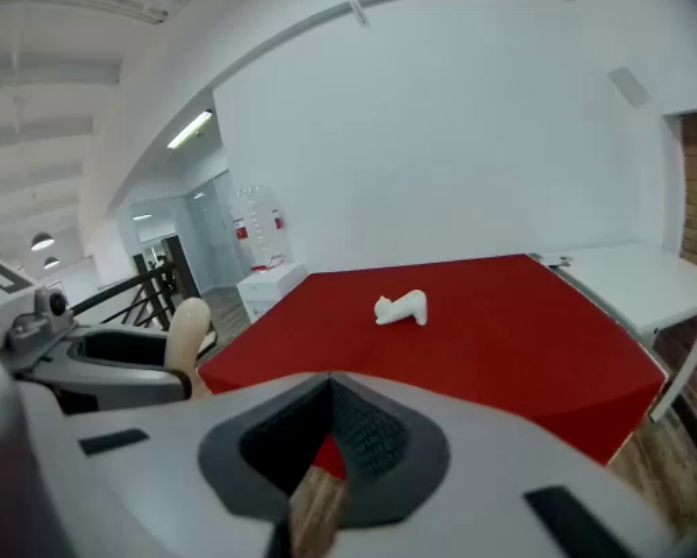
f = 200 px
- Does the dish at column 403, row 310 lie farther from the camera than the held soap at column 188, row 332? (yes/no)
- yes
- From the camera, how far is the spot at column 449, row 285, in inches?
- approximately 29.8 in
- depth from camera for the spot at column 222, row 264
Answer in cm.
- approximately 372.6 cm
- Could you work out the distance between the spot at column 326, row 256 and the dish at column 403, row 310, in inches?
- approximately 25.1 in
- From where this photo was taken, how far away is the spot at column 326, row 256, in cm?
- approximately 112.7 cm
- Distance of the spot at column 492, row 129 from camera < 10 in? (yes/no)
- no
